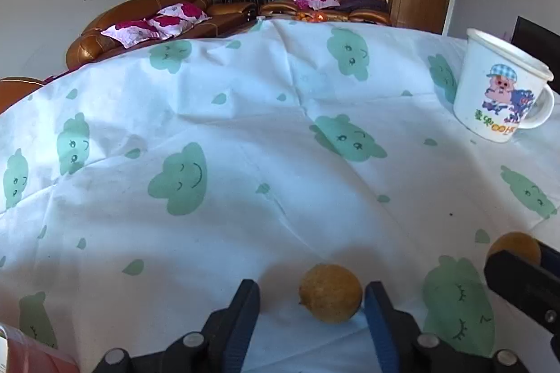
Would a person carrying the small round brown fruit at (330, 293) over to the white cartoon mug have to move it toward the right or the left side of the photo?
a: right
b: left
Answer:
a
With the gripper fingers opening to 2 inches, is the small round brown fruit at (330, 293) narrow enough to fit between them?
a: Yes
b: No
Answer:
a
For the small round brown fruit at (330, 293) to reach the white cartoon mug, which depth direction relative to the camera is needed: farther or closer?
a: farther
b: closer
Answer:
a
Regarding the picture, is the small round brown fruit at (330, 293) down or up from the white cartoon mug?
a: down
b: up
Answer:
a
